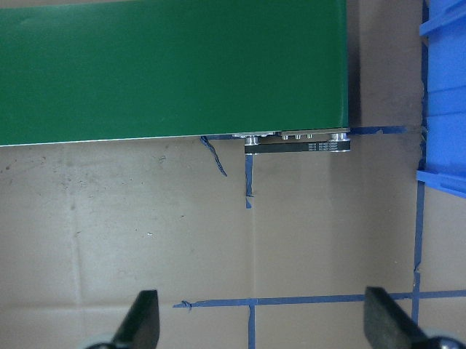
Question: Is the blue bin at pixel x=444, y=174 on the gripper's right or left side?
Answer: right

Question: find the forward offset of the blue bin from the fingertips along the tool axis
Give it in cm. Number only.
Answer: 24.4

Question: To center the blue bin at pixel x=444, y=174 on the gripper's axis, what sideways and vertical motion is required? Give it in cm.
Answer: 23.7 to the right; 3.6 up

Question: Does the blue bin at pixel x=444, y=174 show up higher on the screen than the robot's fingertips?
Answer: yes

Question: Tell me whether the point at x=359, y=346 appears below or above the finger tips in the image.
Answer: below

